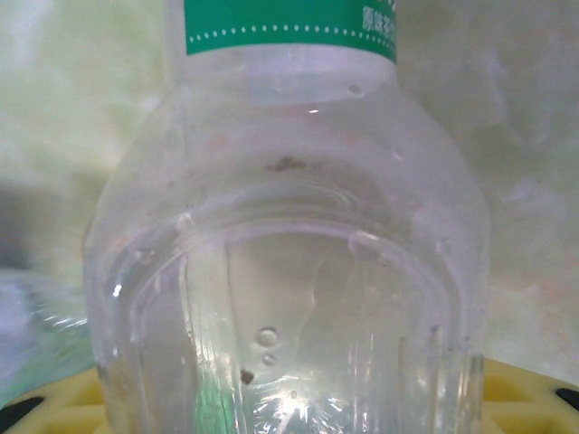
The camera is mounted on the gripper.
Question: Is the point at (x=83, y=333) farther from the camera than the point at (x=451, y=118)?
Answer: Yes.

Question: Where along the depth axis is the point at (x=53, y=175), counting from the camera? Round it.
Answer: 14 cm.

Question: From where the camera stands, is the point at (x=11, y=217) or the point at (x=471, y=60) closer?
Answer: The point at (x=471, y=60).

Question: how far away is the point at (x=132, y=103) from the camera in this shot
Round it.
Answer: 13 cm.

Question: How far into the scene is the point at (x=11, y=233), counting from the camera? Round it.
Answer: 14 cm.

